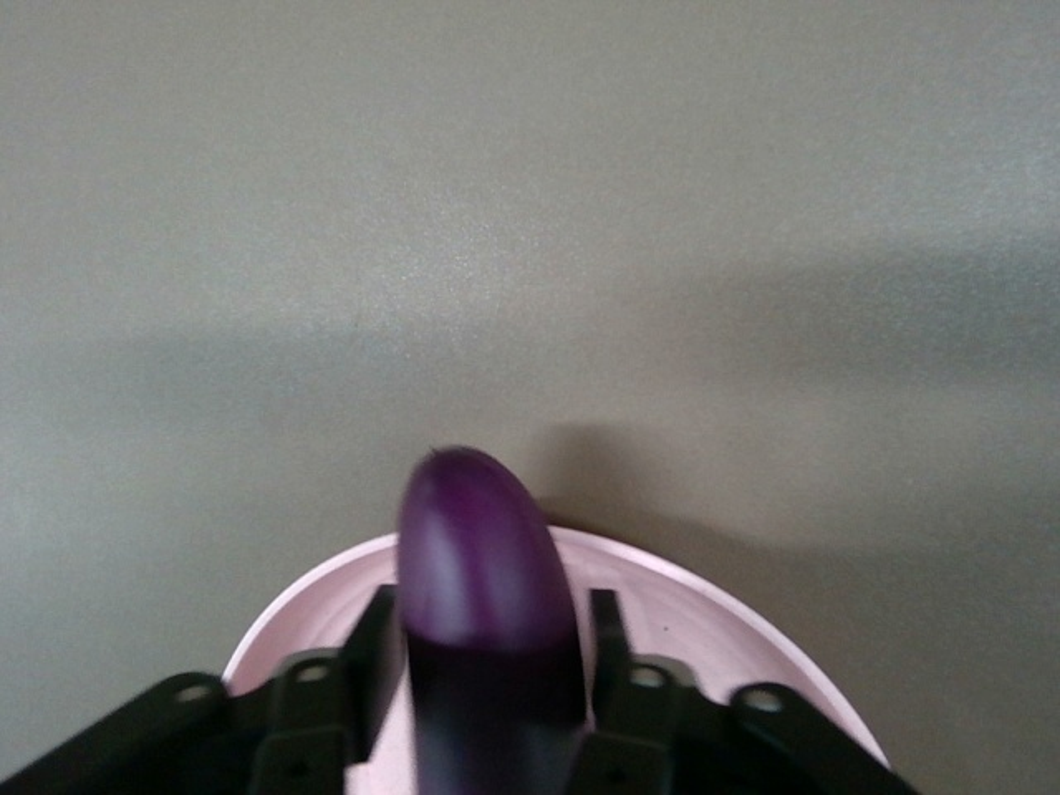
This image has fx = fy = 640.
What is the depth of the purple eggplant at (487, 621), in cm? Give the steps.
Actual span ≈ 3.4 cm
Opposite edges: (407, 630), (573, 613)
Span in the image = √((573 − 407)² + (630 − 613)²) = 167 px
Distance from the camera = focal length × actual span ÷ span in the image = 640 × 3.4 ÷ 167 = 13.0 cm
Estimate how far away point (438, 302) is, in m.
0.178
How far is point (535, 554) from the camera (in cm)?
13.2
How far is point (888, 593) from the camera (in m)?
0.161
